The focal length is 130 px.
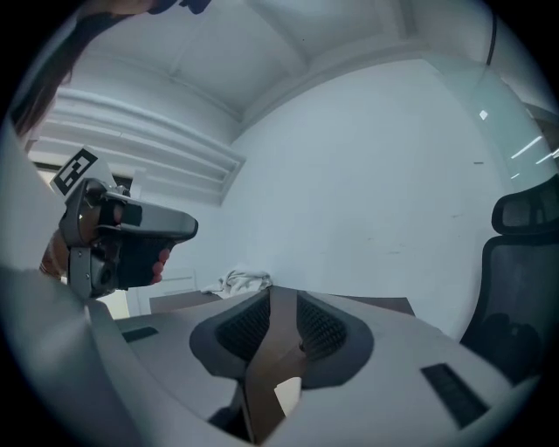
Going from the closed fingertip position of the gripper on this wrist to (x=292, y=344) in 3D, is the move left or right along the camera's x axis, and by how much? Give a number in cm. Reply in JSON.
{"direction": "right", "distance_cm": 4.7}

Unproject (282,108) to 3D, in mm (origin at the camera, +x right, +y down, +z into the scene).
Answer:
(23, -1379, 1268)

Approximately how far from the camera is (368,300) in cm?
60.3

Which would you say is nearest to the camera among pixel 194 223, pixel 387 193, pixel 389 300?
pixel 194 223

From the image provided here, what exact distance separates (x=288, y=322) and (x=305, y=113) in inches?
64.14

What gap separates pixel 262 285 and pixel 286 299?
0.212 meters

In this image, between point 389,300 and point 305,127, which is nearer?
point 389,300

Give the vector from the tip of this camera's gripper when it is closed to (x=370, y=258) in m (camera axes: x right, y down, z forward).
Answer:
(0.527, 0.142, 0.559)

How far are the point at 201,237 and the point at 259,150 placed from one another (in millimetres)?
1309

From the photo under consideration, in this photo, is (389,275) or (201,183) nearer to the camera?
(389,275)

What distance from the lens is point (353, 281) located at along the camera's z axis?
707mm

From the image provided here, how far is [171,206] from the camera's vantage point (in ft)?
4.318

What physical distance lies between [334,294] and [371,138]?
1.075 metres

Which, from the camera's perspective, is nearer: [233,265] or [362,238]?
[362,238]

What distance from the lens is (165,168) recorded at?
50.13 inches

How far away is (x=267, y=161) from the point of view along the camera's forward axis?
1292 mm

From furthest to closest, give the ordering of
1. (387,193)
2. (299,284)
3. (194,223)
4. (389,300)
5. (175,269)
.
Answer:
(175,269) → (299,284) → (387,193) → (389,300) → (194,223)

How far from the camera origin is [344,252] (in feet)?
2.505

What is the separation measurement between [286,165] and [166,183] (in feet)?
4.769

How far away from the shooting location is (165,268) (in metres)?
1.144

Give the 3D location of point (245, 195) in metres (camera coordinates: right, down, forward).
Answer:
(-0.394, -0.340, 1.454)

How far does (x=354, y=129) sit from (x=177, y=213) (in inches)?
45.35

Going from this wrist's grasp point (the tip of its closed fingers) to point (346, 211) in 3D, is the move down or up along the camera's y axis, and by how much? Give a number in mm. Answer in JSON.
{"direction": "up", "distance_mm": 137}

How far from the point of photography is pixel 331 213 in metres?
0.843

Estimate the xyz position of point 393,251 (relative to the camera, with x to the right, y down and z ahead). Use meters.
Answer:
(0.624, 0.149, 0.594)

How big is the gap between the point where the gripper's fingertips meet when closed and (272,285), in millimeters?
1059

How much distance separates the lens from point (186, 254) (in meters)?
1.374
